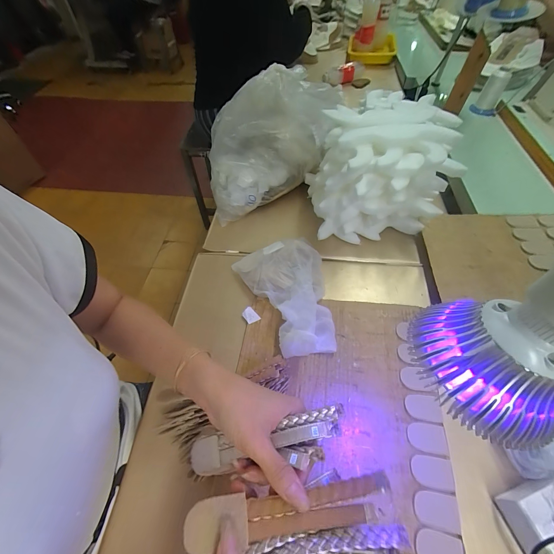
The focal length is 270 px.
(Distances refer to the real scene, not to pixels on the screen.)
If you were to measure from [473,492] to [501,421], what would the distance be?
0.286 m

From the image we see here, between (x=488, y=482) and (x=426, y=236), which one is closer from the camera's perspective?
(x=488, y=482)

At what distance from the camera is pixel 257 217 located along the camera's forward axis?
2.042ft

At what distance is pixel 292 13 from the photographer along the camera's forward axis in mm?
856

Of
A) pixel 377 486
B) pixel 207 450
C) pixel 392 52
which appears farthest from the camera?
pixel 392 52

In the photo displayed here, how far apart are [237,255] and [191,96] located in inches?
86.24

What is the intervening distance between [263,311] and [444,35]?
1.385 meters

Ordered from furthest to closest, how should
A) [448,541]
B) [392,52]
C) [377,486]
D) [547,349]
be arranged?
[392,52]
[448,541]
[377,486]
[547,349]

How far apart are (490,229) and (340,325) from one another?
36.5 centimetres

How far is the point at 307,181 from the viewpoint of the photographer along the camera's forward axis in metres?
0.625

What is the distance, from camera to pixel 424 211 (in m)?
0.495

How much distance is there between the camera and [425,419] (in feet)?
1.178

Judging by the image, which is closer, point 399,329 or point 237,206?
point 399,329

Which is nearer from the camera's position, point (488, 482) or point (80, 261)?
point (80, 261)

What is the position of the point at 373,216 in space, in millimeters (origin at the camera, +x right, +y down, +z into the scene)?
(183, -114, 511)

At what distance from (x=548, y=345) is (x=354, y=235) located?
0.426 m

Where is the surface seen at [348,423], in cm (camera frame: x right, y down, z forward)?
(9.5, 19.5, 36.2)

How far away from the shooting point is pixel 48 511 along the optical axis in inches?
7.62

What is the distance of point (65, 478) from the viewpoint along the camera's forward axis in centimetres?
20.8

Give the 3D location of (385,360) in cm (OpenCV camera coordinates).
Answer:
(16.3, 12.7, 40.8)

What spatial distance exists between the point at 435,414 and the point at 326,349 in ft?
0.530

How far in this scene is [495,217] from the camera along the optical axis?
0.538 metres

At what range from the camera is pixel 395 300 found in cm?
47.8
